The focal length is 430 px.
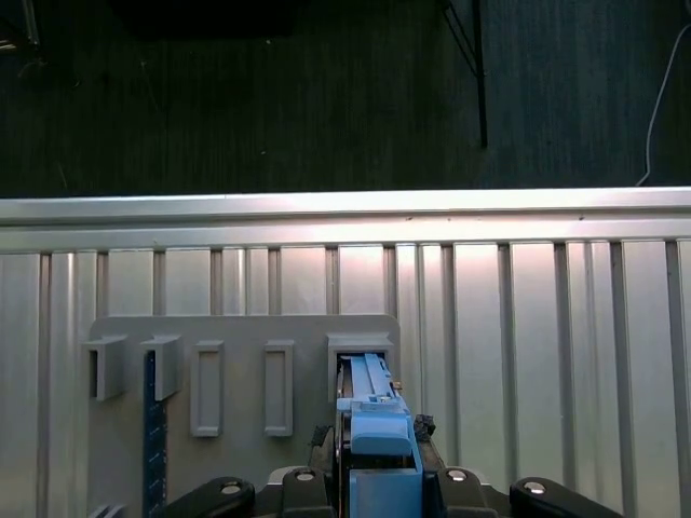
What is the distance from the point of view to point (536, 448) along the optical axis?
0.946 ft

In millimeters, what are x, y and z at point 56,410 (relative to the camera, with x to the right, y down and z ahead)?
(-195, 99, 285)

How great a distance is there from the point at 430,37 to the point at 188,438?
46.94 inches

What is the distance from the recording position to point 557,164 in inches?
45.14

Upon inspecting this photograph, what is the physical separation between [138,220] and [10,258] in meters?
0.092

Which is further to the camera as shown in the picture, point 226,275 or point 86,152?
point 86,152

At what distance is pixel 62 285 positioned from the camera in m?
0.290

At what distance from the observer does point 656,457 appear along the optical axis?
0.289 meters

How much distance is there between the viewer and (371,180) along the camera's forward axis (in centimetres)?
113.1

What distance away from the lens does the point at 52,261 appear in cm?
29.0

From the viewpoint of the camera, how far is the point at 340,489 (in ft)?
0.394

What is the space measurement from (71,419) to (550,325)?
332 mm

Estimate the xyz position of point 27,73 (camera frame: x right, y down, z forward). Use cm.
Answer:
(-86.2, -51.5, 114.3)

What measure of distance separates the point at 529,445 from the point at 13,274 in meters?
0.372

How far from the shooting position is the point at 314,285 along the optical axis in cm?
29.2

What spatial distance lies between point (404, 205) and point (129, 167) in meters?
1.061

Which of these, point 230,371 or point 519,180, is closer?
point 230,371

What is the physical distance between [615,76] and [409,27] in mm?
587

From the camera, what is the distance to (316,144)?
1.135 meters

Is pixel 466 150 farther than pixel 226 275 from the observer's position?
Yes

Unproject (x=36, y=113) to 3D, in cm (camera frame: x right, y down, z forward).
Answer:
(-83.5, -40.5, 113.9)
